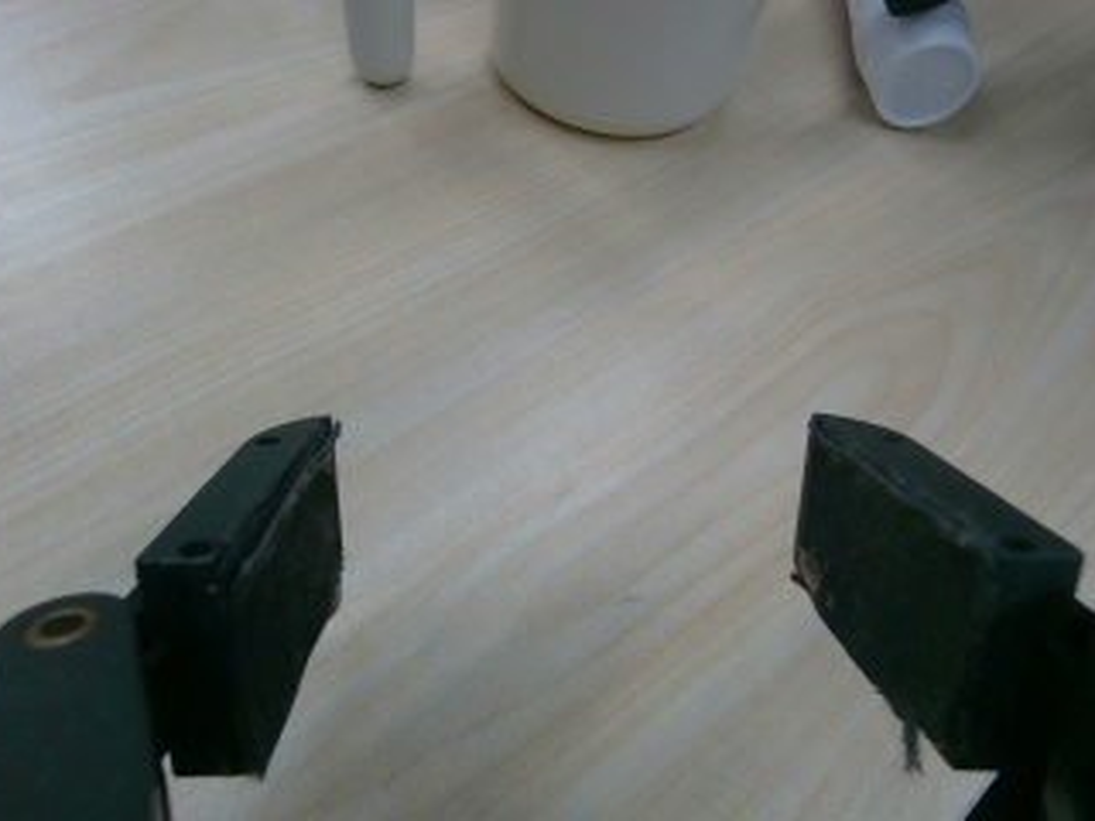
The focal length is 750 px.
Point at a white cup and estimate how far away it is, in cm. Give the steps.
Location: (621, 63)
Endpoints: (501, 68), (737, 68)
Size in pixels = 737 − 501 = 236 px
Real size ≈ 6.3 cm
Distance = focal length × real size ÷ size in pixels = 750 × 6.3 ÷ 236 = 20.0 cm
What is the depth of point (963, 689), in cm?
6.8
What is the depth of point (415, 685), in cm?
12.0
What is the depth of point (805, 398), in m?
0.160
